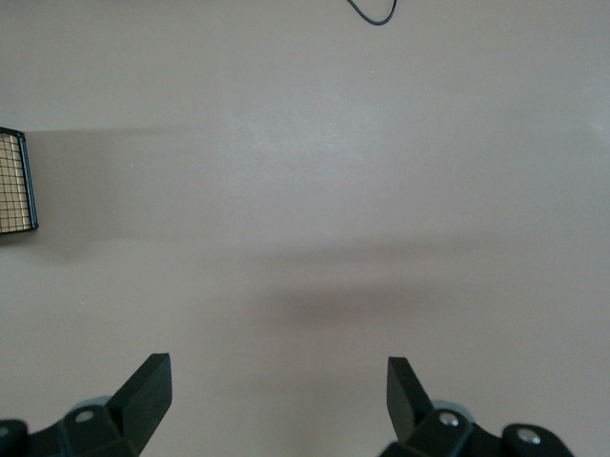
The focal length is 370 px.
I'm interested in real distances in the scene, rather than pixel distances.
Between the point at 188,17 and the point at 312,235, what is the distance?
15.02 inches

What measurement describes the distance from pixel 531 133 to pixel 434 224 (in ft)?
0.648

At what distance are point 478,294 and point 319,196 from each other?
296 mm

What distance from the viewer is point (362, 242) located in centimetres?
58.0

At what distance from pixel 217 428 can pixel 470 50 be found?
72.7 centimetres

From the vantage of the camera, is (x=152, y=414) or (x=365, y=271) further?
(x=365, y=271)

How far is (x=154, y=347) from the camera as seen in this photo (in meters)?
0.612

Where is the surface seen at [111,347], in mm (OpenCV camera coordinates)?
(-328, 199, 615)

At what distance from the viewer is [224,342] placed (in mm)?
606

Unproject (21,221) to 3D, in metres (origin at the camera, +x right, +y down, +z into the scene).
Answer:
(-0.447, -0.014, 0.571)

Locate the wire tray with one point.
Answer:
(18, 183)

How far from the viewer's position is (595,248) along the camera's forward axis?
0.567 meters

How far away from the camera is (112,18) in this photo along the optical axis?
557 mm

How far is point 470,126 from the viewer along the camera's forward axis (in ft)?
1.820

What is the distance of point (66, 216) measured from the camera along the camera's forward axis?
1.947ft

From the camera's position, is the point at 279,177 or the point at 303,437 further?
the point at 303,437

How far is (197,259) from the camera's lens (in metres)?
0.593
